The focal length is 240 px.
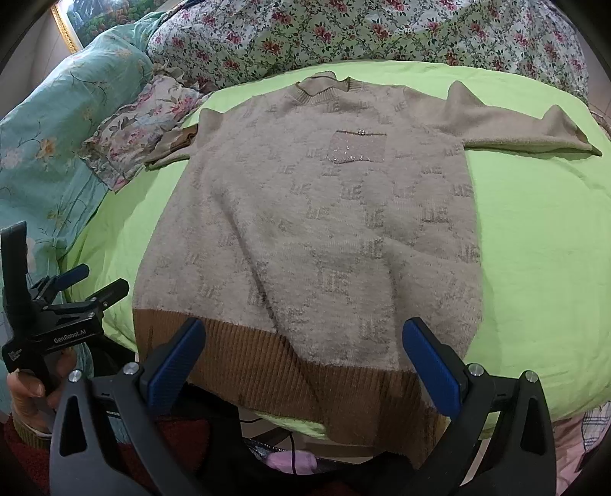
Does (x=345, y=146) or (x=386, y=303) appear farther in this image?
(x=345, y=146)

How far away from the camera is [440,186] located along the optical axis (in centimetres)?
21.3

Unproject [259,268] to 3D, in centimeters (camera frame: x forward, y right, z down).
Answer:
(19.5, -3.6, 1.3)

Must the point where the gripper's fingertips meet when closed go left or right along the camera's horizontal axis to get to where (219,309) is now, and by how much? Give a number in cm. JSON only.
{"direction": "left", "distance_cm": 8.6}

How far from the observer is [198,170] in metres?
0.39

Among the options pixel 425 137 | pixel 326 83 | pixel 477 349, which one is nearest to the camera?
pixel 477 349

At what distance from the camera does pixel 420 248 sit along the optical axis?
18.8 centimetres

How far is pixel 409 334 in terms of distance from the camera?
10.0cm

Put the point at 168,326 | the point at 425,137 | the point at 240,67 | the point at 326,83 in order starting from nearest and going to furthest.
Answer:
the point at 168,326 < the point at 425,137 < the point at 326,83 < the point at 240,67

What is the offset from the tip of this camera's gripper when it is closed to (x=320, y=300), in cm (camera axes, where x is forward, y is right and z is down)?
(4.9, 1.3, 0.0)

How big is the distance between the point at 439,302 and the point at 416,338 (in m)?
0.05

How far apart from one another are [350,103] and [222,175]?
257 millimetres

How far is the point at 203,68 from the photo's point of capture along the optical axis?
21.00 inches

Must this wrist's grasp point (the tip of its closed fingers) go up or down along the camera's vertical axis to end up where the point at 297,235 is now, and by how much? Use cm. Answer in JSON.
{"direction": "up", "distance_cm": 5.3}

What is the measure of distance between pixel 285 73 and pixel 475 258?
24.89 inches

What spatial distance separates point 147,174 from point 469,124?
708 mm

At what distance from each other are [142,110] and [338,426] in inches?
33.52

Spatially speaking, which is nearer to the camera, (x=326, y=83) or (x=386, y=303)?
(x=386, y=303)

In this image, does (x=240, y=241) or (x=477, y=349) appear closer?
(x=477, y=349)

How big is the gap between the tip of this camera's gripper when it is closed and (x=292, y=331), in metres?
0.05

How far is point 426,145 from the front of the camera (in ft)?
0.86

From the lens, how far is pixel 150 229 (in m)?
0.36

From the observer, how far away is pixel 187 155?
448 mm

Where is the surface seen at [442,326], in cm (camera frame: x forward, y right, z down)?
(11.5, 8.1, 4.3)

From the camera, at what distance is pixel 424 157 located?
24.9 centimetres

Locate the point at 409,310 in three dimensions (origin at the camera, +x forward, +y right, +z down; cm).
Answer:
(14.2, 7.1, 3.8)

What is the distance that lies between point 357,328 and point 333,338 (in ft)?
0.07
